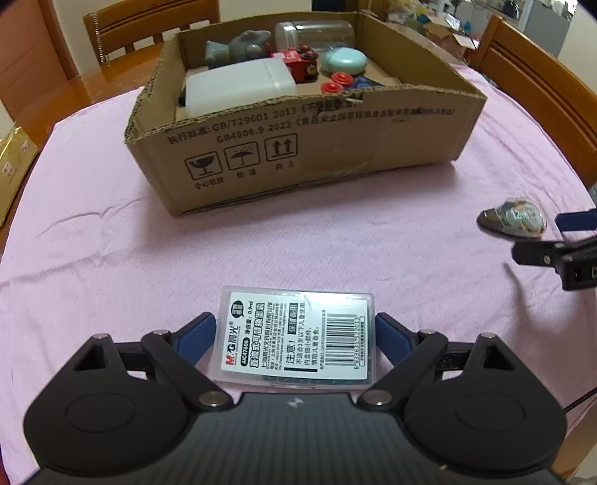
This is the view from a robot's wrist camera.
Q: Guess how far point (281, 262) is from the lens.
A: The camera is 17.1 cm from point (281, 262).
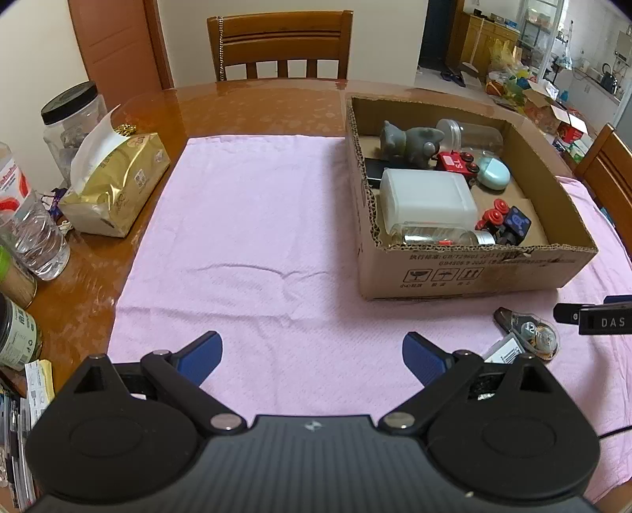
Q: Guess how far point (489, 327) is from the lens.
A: The camera is 23.3 cm from point (489, 327).
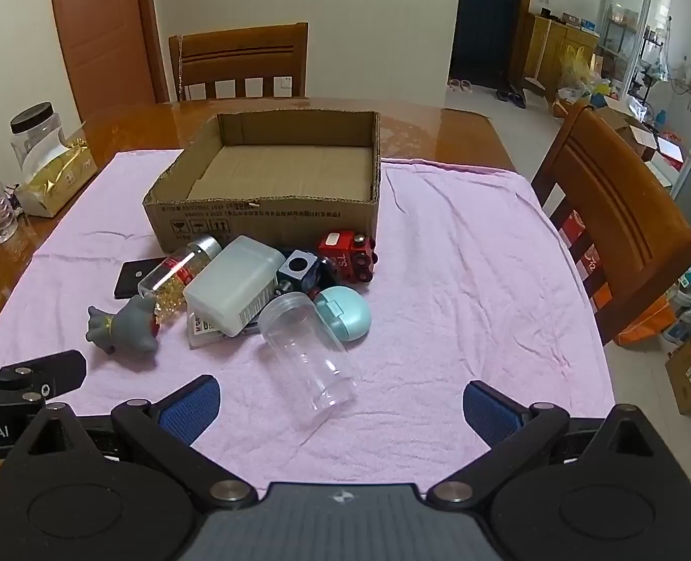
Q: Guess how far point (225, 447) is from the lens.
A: The camera is 26.8 cm from point (225, 447).
